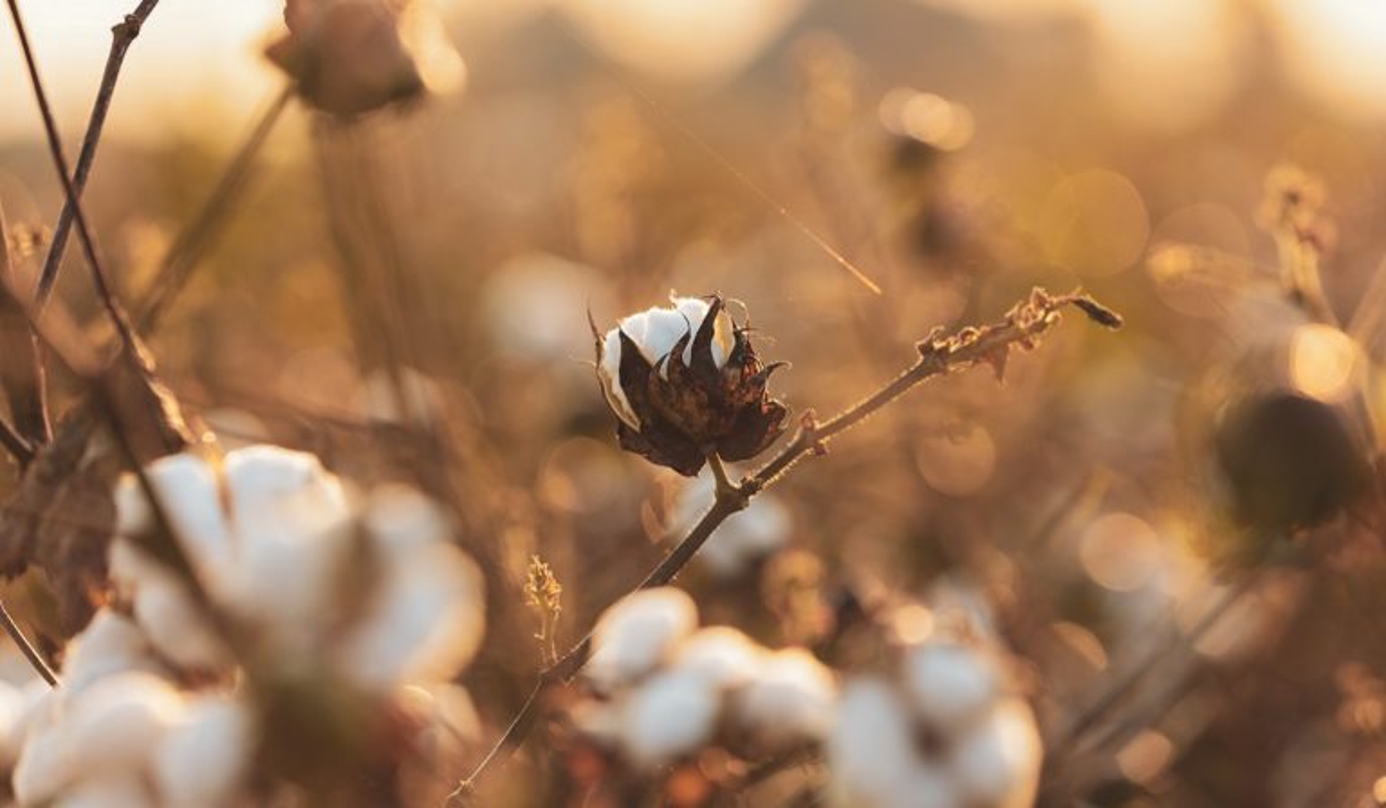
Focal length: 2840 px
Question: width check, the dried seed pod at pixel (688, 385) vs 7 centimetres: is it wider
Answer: nope

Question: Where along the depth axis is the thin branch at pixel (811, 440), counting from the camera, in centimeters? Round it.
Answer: 63 centimetres

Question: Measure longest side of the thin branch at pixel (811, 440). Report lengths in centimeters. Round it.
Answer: 18 centimetres

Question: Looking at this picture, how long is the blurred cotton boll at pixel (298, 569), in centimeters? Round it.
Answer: 7 centimetres

